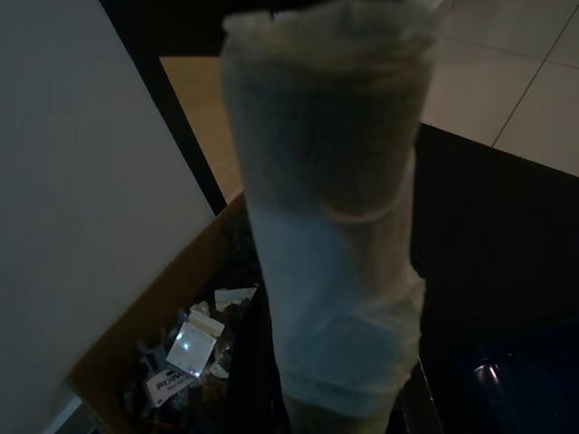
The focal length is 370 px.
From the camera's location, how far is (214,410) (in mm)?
647

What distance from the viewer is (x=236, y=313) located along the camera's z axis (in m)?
0.704

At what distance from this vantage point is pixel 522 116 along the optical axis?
3.651 feet

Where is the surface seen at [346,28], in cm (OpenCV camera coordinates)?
(1.4, -4.9, 9.7)

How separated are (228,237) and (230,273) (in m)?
0.085

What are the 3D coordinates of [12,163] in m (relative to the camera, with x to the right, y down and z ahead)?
(-0.344, -0.063, 0.449)

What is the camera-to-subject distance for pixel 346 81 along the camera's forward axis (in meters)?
0.099

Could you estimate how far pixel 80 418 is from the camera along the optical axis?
0.712m

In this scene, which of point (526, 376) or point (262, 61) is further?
point (526, 376)

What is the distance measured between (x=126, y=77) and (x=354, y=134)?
507mm

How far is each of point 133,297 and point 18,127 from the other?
37.5cm

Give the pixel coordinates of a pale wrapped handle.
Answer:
[330, 207]

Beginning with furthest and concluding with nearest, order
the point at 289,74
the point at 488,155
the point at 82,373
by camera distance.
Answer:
the point at 488,155 > the point at 82,373 > the point at 289,74

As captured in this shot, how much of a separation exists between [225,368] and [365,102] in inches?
26.71

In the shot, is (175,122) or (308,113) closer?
(308,113)

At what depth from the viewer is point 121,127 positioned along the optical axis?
543mm

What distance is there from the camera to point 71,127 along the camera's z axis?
0.487m

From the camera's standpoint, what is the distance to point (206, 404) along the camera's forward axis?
655 millimetres
